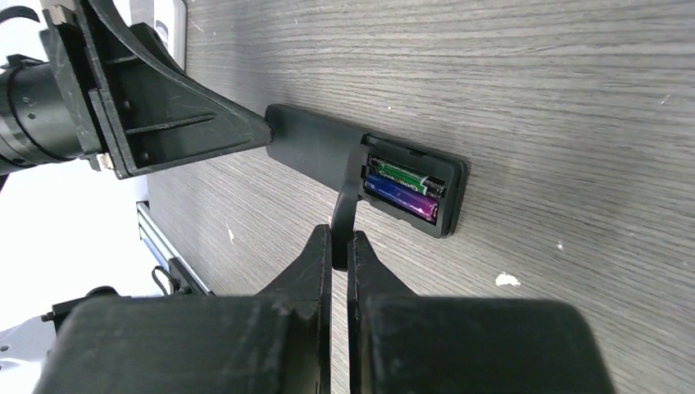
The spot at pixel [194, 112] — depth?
0.210 meters

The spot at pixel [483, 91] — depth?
0.143 meters

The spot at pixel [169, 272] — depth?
0.525 meters

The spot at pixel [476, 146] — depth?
0.149 meters

